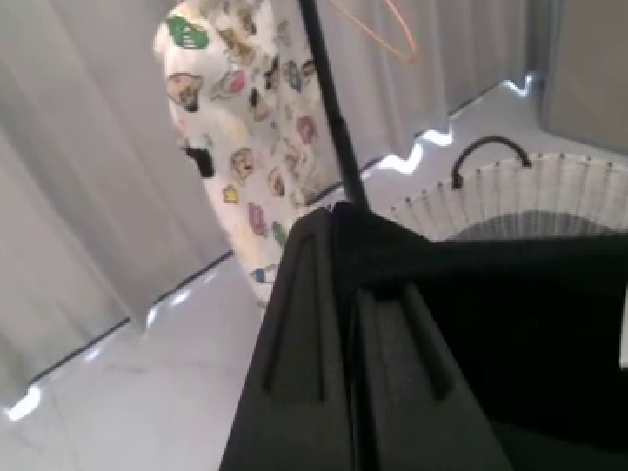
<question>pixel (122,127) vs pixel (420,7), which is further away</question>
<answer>pixel (420,7)</answer>
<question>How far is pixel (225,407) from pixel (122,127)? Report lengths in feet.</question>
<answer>2.5</answer>
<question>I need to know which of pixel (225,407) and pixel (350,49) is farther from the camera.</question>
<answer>pixel (350,49)</answer>
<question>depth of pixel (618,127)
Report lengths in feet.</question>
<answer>5.7</answer>
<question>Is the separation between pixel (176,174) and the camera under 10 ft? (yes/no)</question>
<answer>yes</answer>
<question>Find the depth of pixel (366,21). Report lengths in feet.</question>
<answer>5.6</answer>
